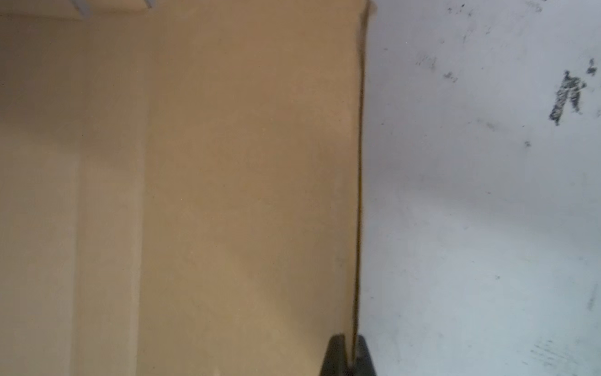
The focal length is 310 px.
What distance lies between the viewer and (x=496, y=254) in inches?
9.01

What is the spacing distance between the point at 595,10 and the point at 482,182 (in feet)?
0.62

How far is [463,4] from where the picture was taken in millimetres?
243

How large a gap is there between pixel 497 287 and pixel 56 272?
308mm

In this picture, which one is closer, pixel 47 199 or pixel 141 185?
pixel 141 185

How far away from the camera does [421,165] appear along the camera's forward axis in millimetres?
237

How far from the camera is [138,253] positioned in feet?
0.66

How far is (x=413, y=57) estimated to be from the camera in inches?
9.59

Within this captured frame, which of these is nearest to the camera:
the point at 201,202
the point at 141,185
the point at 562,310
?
the point at 201,202

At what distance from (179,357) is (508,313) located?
0.765 feet

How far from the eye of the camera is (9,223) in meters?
0.23

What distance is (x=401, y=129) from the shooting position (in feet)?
0.79

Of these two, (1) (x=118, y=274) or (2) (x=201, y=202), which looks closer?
(2) (x=201, y=202)

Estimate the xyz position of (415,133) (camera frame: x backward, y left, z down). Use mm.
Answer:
(-239, -95, -42)

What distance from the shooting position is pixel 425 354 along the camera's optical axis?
0.23 m

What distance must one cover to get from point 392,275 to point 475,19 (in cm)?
21.5

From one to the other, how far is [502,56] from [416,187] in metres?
0.13

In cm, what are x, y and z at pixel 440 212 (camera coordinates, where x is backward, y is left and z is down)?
(-23.4, -11.3, 1.8)

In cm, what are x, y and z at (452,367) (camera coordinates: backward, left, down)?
(-22.6, -11.8, 12.9)

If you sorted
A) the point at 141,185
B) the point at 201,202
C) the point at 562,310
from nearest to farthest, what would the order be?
1. the point at 201,202
2. the point at 141,185
3. the point at 562,310

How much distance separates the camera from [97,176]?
21.6 cm

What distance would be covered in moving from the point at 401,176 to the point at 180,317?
0.17 m
